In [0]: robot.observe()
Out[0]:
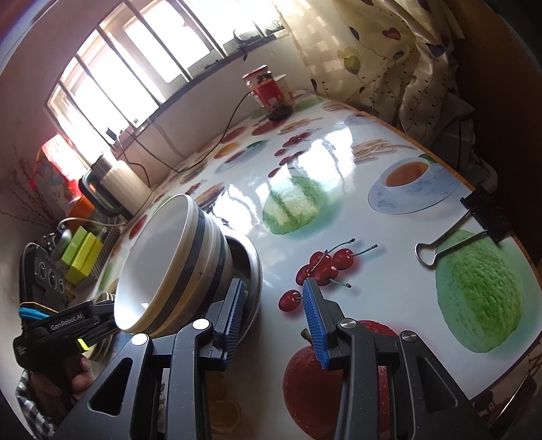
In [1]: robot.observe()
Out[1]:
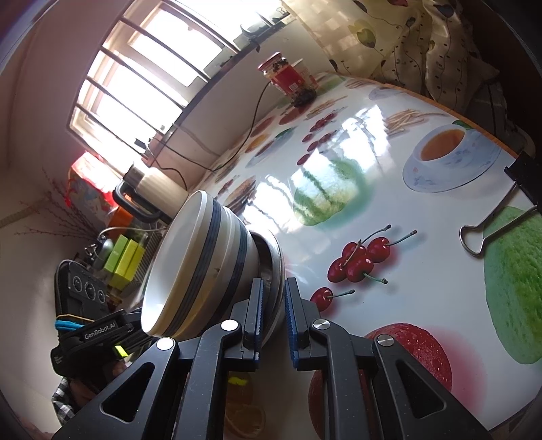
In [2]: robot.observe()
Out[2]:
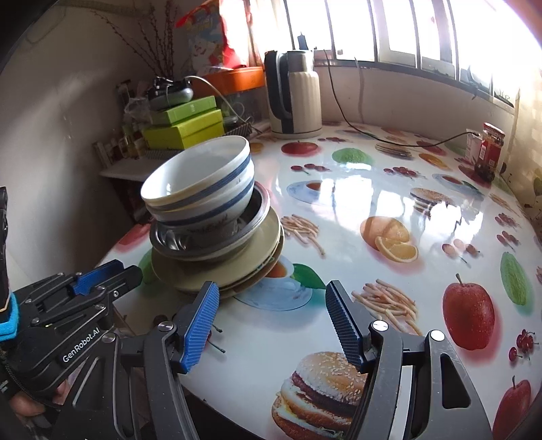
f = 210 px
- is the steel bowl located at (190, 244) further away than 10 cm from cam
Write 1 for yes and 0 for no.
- 1
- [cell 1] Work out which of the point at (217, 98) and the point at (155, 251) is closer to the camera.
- The point at (217, 98).
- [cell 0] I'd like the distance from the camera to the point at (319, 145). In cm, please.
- 27.1 cm.
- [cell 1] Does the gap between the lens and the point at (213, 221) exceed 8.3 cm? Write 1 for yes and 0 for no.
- 1
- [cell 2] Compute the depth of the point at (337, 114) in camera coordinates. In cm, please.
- 60.0 cm.
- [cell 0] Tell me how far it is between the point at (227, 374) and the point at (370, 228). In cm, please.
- 16.5 cm.
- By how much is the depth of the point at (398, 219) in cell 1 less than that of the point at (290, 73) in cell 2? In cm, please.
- 26.0 cm.
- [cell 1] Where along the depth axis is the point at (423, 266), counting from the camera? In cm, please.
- 9.5 cm.
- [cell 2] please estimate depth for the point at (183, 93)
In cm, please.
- 44.8 cm.
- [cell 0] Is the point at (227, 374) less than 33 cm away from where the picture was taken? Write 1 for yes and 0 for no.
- 1
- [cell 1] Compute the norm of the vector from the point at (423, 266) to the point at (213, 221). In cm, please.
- 12.1 cm.
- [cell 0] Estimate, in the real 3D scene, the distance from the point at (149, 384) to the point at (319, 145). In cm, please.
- 30.3 cm.
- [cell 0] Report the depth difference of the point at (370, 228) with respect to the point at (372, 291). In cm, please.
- 3.1 cm.
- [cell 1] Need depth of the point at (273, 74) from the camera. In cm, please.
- 35.0 cm.
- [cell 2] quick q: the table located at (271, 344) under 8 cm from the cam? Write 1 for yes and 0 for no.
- 0
